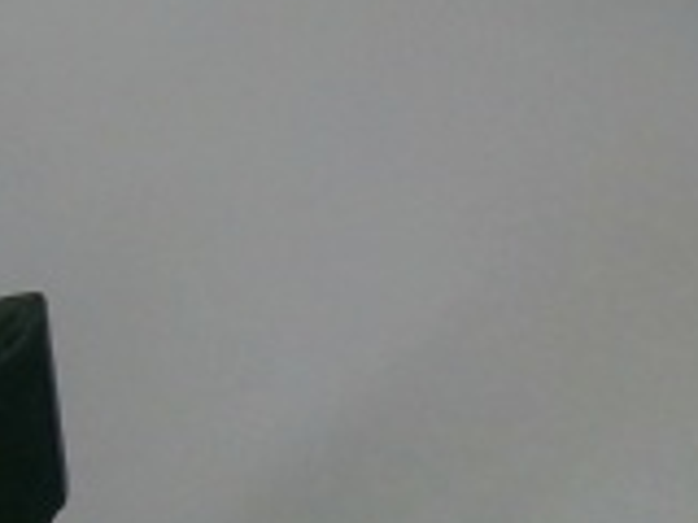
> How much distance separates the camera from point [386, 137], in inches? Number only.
11.5
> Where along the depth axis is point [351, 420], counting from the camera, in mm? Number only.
224
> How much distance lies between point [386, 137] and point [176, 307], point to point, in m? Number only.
0.090
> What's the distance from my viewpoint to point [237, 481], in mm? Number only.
212
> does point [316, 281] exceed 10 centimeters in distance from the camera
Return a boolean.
true
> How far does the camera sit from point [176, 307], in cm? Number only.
24.3
